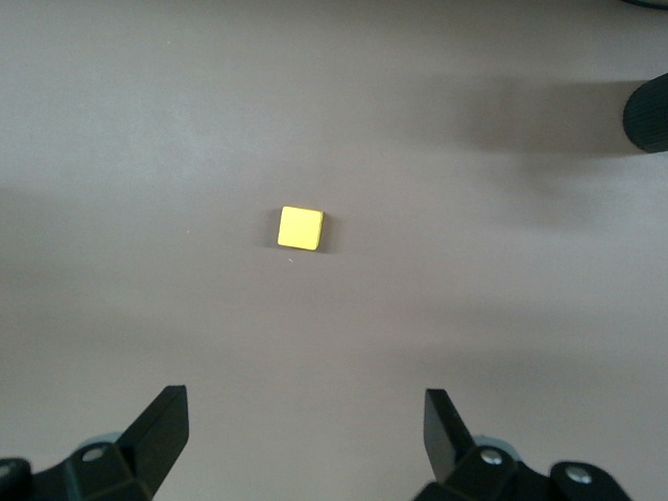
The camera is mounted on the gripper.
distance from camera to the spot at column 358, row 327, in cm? 57.7
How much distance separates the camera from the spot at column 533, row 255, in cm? 56.0
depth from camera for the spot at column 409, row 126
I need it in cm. 54.4
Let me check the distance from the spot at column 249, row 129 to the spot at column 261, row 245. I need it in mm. 159
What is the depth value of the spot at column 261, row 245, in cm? 56.7
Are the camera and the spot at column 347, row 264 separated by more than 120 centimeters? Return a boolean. False
